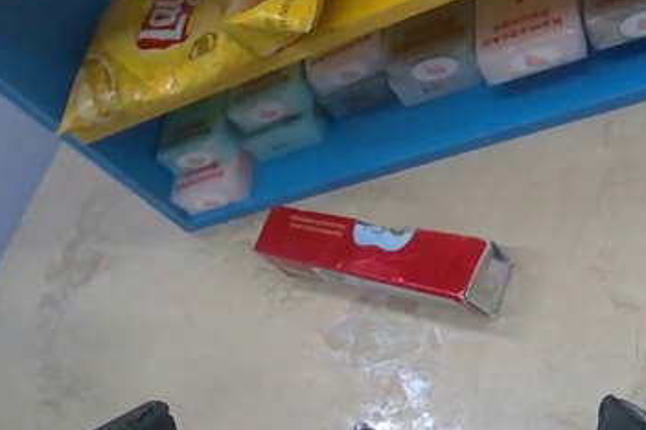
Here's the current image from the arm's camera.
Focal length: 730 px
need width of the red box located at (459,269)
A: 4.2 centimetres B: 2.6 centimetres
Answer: A
